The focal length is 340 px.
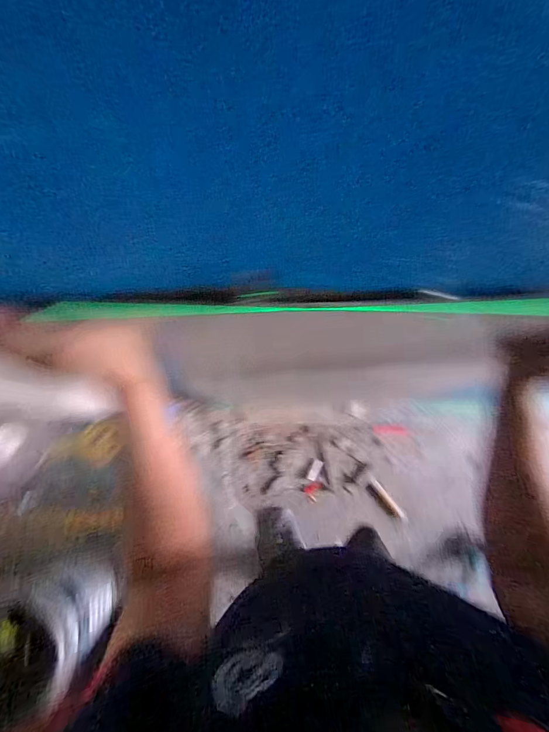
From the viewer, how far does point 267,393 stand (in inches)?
52.07

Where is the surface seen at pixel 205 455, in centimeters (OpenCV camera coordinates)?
(-25.3, 33.1, 126.1)

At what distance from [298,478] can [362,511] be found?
259 mm

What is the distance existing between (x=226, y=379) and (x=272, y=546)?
625 millimetres

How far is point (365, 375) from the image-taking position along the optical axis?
1282 millimetres

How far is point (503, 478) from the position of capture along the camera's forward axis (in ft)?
1.288

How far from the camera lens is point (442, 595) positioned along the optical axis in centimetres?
41.9

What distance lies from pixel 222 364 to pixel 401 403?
67.8 centimetres

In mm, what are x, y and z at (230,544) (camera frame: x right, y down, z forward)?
(-157, 632, 1215)

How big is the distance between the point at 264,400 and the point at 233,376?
153 millimetres

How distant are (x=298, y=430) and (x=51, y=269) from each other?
3.188ft

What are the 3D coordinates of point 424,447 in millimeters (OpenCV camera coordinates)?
(540, 295, 1236)

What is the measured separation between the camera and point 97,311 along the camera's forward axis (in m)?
0.302

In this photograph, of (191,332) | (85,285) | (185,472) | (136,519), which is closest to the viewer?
(136,519)

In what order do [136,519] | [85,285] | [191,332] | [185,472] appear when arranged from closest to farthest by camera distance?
[136,519], [185,472], [85,285], [191,332]

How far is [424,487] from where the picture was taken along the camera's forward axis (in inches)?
48.39

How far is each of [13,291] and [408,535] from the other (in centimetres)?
133.5

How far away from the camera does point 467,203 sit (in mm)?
516

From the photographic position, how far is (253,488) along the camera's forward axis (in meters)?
1.286

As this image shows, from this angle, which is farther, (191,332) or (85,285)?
(191,332)

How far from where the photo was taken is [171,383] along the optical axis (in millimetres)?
1205

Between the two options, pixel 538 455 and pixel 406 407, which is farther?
pixel 406 407

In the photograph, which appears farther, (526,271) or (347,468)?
(347,468)
